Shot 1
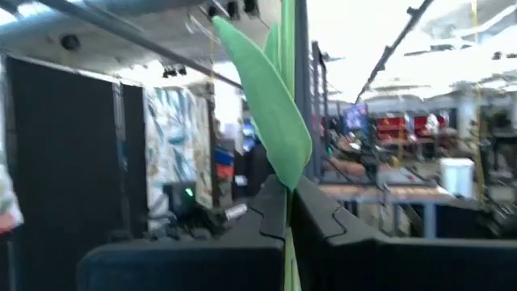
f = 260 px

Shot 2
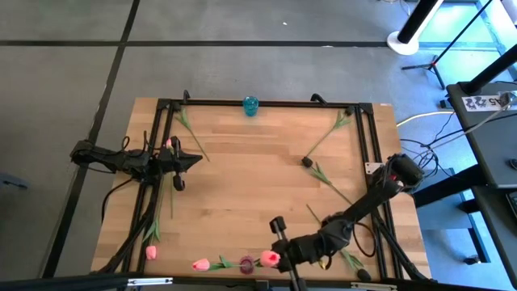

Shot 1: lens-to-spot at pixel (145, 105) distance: 2.59 m
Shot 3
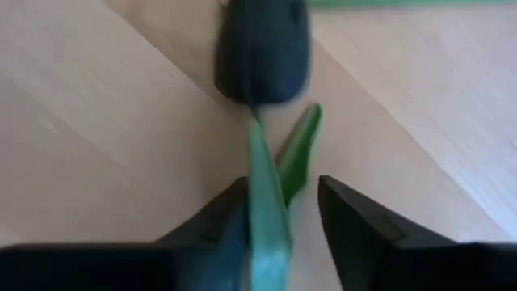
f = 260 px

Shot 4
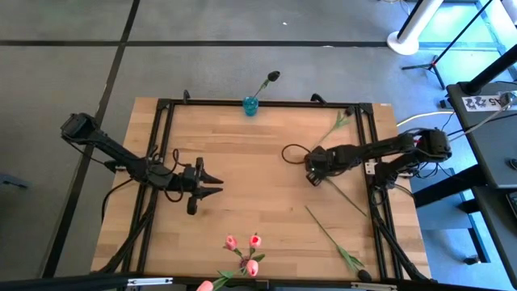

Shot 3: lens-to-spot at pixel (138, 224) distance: 0.11 m
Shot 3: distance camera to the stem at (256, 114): 0.11 m
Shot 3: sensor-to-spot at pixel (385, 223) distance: 0.07 m
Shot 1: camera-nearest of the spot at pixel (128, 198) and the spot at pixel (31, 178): the spot at pixel (31, 178)
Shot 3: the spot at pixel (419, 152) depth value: 0.13 m
